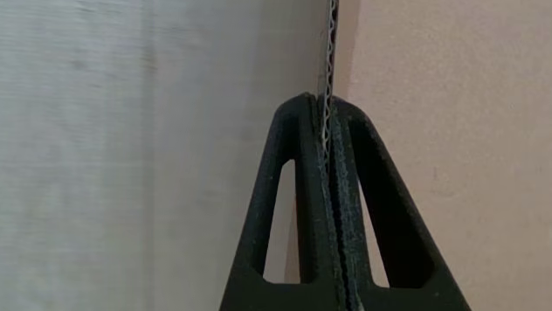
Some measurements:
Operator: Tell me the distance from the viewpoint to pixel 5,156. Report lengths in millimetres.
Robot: 274 mm
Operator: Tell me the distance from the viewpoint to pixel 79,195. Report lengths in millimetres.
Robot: 280 mm
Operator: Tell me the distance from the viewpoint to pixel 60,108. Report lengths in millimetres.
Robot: 275 mm
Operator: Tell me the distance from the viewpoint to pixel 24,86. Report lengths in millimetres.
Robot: 272 mm
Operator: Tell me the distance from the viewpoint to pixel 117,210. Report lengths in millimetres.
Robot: 282 mm
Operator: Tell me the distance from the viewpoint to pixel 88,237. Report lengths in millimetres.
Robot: 282 mm
